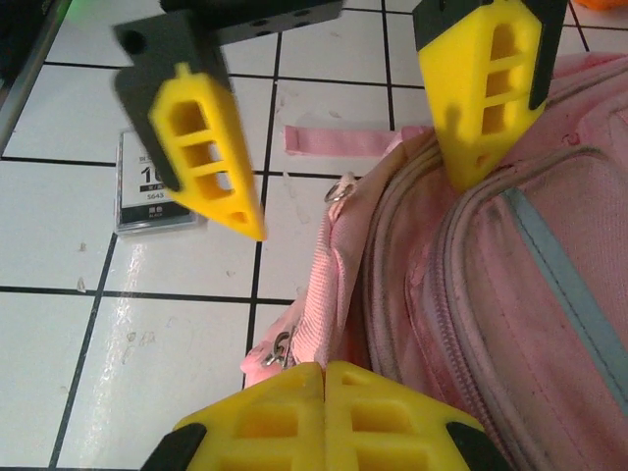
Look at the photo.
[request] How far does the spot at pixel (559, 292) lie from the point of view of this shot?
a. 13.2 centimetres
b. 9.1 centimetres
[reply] a.
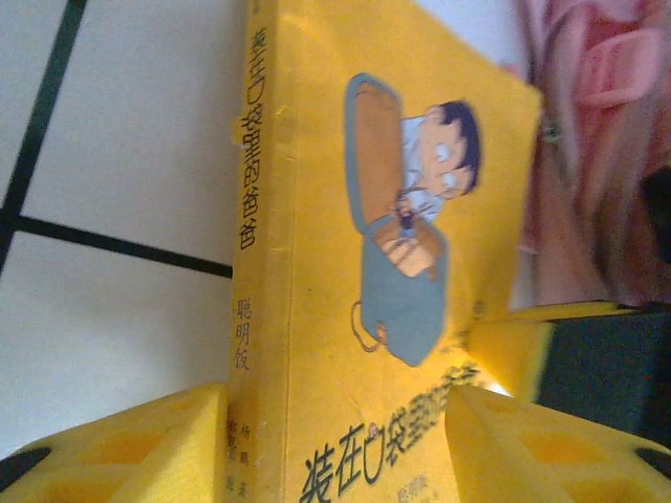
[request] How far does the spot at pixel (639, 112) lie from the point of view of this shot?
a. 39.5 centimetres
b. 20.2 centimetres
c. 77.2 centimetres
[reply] b.
